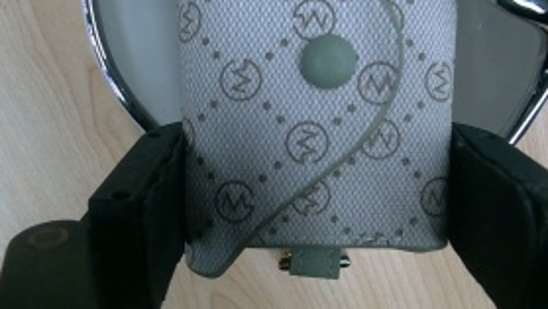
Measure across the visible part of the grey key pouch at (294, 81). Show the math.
Real span ≈ 5.3 cm
Edge pixels: (183, 81), (452, 81)
Apparent span = 452 − 183 = 269 px
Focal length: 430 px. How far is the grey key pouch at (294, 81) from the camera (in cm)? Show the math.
Depth = focal length × real span ÷ apparent span = 430 × 5.3 ÷ 269 = 8.5 cm
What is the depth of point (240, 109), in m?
0.084
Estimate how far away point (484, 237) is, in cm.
7.9
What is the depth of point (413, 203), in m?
0.087
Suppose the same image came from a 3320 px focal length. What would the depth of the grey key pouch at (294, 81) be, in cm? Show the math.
Depth = focal length × real span ÷ apparent span = 3320 × 5.3 ÷ 269 = 65.4 cm
